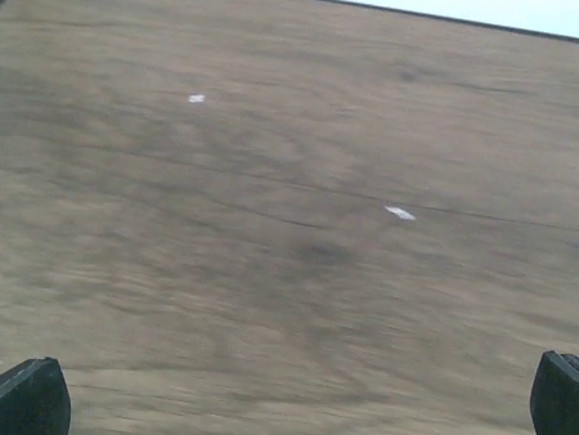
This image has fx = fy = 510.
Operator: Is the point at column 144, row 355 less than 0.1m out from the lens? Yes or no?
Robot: no
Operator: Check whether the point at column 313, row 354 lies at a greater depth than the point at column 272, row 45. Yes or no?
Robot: no
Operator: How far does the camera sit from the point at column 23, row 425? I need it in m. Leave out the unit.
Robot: 0.083
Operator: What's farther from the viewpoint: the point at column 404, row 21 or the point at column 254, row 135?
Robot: point at column 404, row 21
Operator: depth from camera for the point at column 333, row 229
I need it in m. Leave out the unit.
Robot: 0.333
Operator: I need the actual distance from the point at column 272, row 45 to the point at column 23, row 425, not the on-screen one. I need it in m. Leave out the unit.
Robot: 0.405
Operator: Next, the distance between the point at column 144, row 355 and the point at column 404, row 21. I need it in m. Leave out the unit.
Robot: 0.375
